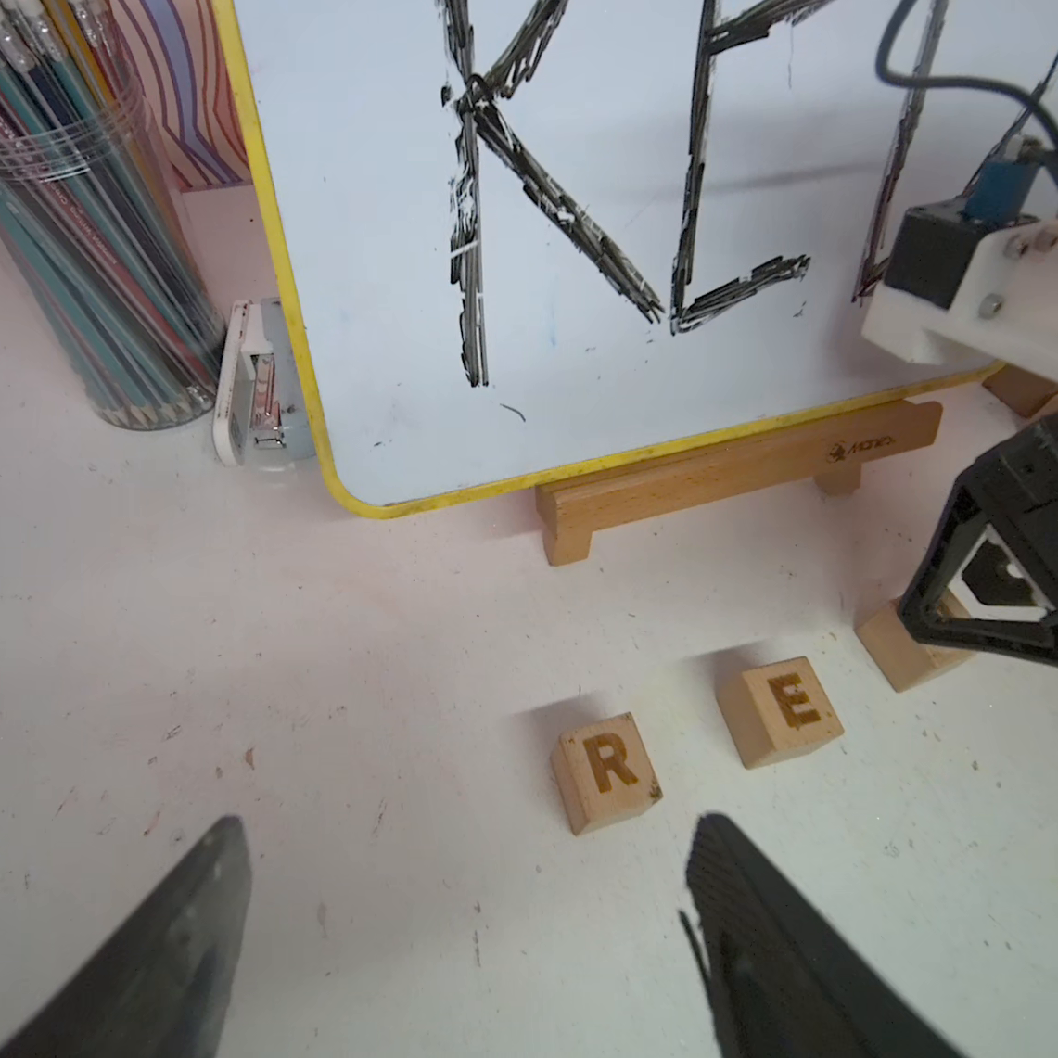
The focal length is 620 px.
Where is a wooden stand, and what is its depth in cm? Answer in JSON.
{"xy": [822, 450], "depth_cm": 27.7}
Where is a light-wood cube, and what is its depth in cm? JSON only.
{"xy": [605, 774], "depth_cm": 22.2}
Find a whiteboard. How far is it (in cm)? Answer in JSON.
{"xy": [599, 388], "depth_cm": 25.4}
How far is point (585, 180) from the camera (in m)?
0.217
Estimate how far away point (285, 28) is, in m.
0.176
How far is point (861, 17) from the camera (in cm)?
21.8
